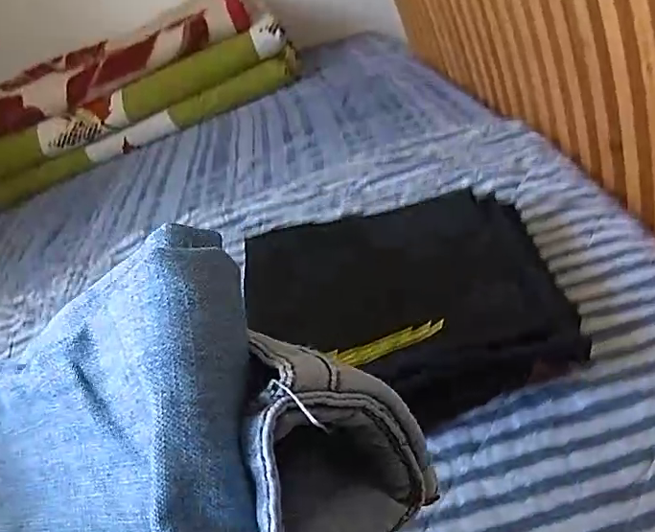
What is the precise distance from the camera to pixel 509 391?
0.374 metres

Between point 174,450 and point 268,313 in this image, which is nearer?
point 174,450

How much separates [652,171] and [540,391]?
10.71 inches

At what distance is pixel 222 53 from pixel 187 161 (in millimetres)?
380

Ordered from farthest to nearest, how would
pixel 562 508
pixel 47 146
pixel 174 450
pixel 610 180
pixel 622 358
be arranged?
pixel 47 146
pixel 610 180
pixel 622 358
pixel 562 508
pixel 174 450

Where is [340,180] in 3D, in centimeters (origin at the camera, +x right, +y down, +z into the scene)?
(1.8, -10.8, 74.4)

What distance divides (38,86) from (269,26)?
572 millimetres

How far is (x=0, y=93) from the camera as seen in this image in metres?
1.336

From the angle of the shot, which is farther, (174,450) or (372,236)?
(372,236)

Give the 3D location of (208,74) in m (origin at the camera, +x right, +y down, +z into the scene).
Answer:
(-0.256, -0.462, 1.332)

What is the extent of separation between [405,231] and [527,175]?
21.4 cm

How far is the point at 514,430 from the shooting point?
1.138ft

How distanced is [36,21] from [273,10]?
702 mm

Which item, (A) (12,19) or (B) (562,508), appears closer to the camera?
(B) (562,508)

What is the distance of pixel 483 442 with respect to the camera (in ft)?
1.138

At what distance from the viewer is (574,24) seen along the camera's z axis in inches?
21.35

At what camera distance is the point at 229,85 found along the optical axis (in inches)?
53.06

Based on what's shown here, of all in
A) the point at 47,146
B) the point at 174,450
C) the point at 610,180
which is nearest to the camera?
the point at 174,450

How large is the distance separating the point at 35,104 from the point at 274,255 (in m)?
1.108

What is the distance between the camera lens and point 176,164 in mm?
1108

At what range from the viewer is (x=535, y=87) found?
0.713 metres

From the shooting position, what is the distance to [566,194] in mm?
562

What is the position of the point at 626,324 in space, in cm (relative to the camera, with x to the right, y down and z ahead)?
(21.7, 2.8, 39.4)
